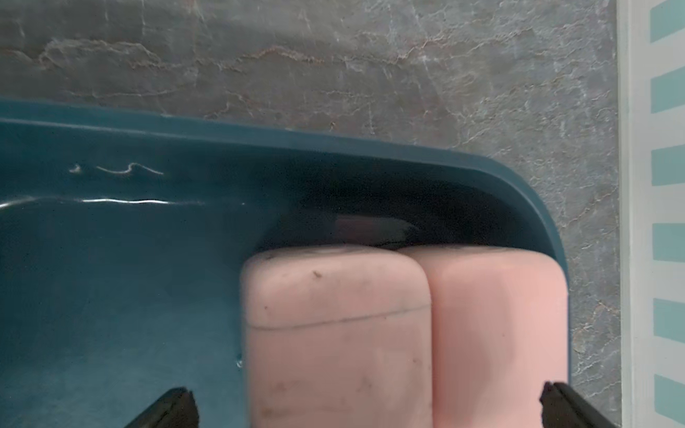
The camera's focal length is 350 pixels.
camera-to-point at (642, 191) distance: 297 millimetres.
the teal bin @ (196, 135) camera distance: 98 millimetres.
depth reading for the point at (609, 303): 234 millimetres.
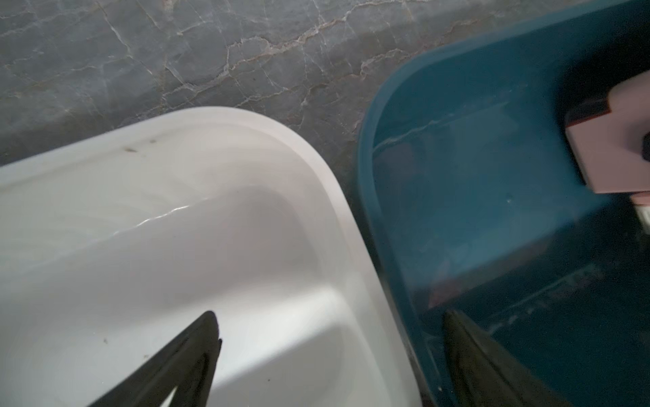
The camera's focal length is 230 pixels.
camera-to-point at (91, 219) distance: 118 millimetres.
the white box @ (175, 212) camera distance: 134 millimetres.
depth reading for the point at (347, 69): 162 millimetres.
